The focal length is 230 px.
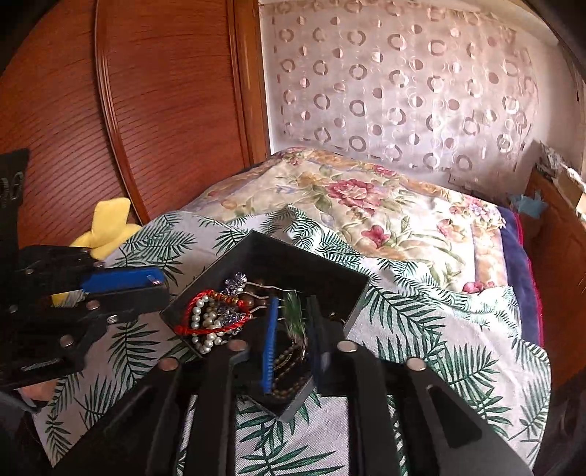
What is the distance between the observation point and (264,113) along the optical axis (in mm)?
1916

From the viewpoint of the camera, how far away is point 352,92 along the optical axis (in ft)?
4.834

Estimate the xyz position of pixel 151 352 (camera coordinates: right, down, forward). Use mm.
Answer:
(-150, 112, 186)

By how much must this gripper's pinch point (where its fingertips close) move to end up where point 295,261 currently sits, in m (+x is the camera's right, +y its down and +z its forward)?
(0.002, -0.024, 0.081)

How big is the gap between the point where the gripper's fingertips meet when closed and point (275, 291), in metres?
0.092

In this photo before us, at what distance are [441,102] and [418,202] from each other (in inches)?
41.77

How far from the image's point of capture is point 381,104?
1.430 meters

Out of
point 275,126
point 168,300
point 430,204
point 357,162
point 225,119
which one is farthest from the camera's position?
point 275,126

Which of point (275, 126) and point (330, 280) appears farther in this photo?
point (275, 126)

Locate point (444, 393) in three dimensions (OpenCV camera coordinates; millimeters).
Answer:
(47, 46, 47)

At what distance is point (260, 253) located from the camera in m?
0.231

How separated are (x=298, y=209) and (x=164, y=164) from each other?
61.0 cm

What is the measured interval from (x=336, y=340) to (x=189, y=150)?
106.3cm

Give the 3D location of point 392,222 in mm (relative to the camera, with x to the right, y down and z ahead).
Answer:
(381, -95, 793)

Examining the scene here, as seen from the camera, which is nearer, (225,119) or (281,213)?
(281,213)

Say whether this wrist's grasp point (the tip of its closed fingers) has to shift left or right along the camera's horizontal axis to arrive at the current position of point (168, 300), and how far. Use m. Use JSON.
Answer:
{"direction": "left", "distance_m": 0.076}

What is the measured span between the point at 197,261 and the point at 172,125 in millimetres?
814

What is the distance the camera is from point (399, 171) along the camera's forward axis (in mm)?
1705

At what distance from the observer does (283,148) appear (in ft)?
7.064

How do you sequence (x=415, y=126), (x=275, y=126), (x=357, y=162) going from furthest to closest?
(x=275, y=126)
(x=415, y=126)
(x=357, y=162)

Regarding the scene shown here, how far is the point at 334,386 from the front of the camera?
0.066 meters

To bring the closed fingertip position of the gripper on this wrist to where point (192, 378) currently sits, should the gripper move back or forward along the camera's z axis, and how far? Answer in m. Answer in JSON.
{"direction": "back", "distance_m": 0.065}

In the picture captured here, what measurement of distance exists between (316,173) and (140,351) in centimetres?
108.5

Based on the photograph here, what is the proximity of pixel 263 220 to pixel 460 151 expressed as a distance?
65.09 inches

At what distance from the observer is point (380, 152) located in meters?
1.698

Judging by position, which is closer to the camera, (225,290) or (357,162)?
(225,290)

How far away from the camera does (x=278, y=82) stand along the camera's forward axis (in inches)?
66.71
